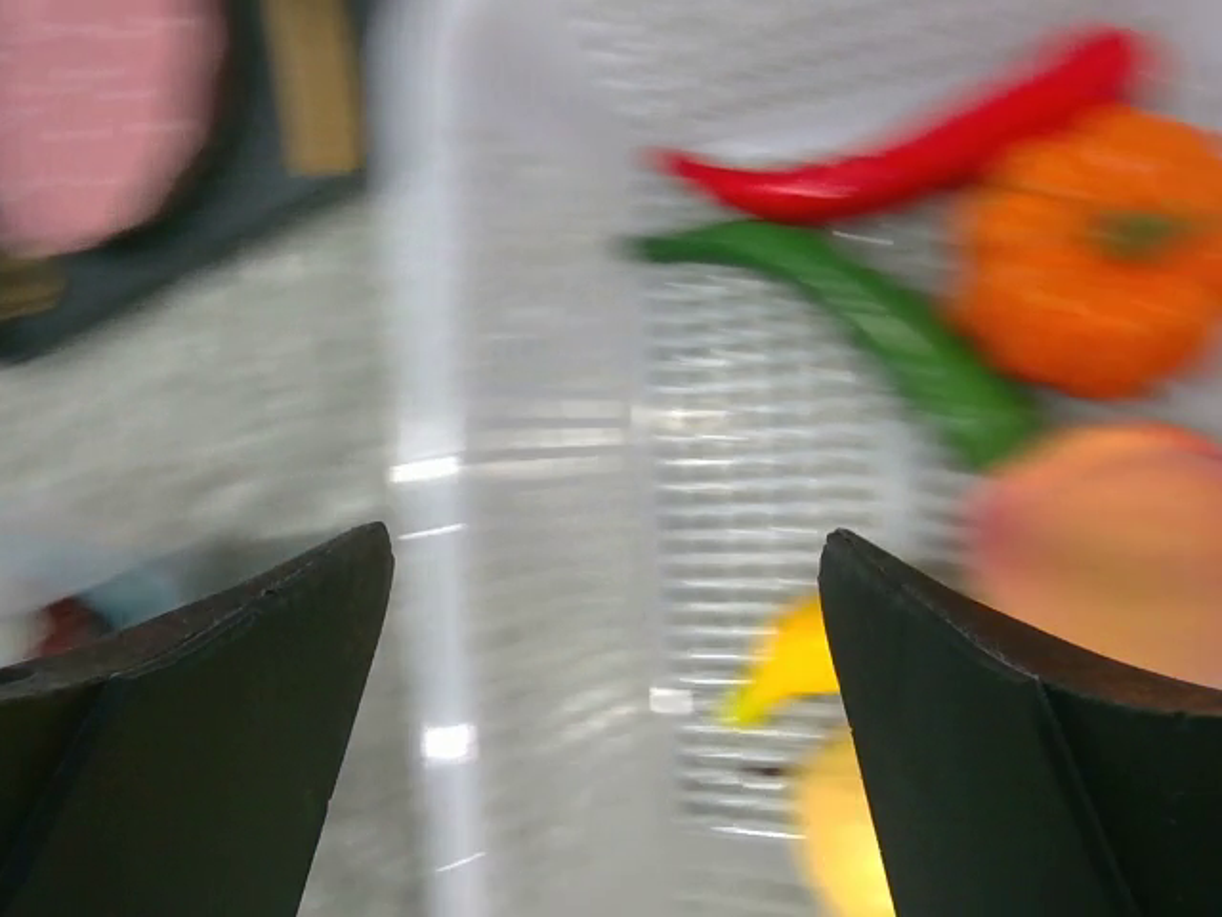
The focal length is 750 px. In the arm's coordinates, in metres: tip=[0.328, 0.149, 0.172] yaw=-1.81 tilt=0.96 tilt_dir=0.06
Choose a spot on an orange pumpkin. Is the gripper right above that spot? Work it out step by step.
Orange pumpkin: at (1093, 228)
Going straight down, the gripper lands at: (767, 510)
Gap right in the image: about 0.100 m
Gap up in the image: about 0.080 m
Image right, in the arm's axes = (cos(yaw), sin(yaw)) = (cos(-1.81), sin(-1.81)) = (-0.237, -0.972)
Image up, in the arm's axes = (-sin(yaw), cos(yaw)) = (0.972, -0.237)
Move = gap right * image right + gap up * image up = 0.100 * (-0.237, -0.972) + 0.080 * (0.972, -0.237) = (0.054, -0.116) m
New position = tip + move = (0.328, 0.149) + (0.054, -0.116) = (0.382, 0.033) m
Length of the move = sqrt(0.054^2 + (-0.116)^2) = 0.128 m
Lined up (within 0.02 m)? 0.128 >= 0.02, so no
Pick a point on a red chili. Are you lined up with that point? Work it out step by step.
Red chili: at (1089, 67)
Going straight down, the gripper lands at: (767, 510)
Gap right in the image: about 0.103 m
Gap up in the image: about 0.135 m
Image right, in the arm's axes = (cos(yaw), sin(yaw)) = (cos(-1.81), sin(-1.81)) = (-0.237, -0.972)
Image up, in the arm's axes = (-sin(yaw), cos(yaw)) = (0.972, -0.237)
Move = gap right * image right + gap up * image up = 0.103 * (-0.237, -0.972) + 0.135 * (0.972, -0.237) = (0.107, -0.132) m
New position = tip + move = (0.328, 0.149) + (0.107, -0.132) = (0.435, 0.017) m
Length of the move = sqrt(0.107^2 + (-0.132)^2) = 0.170 m
Lined up (within 0.02 m)? 0.170 >= 0.02, so no
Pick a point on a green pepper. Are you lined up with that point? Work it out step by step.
Green pepper: at (982, 411)
Going straight down, the gripper lands at: (767, 510)
Gap right in the image: about 0.073 m
Gap up in the image: about 0.033 m
Image right, in the arm's axes = (cos(yaw), sin(yaw)) = (cos(-1.81), sin(-1.81)) = (-0.237, -0.972)
Image up, in the arm's axes = (-sin(yaw), cos(yaw)) = (0.972, -0.237)
Move = gap right * image right + gap up * image up = 0.073 * (-0.237, -0.972) + 0.033 * (0.972, -0.237) = (0.015, -0.079) m
New position = tip + move = (0.328, 0.149) + (0.015, -0.079) = (0.343, 0.070) m
Length of the move = sqrt(0.015^2 + (-0.079)^2) = 0.080 m
Lined up (within 0.02 m)? 0.080 >= 0.02, so no
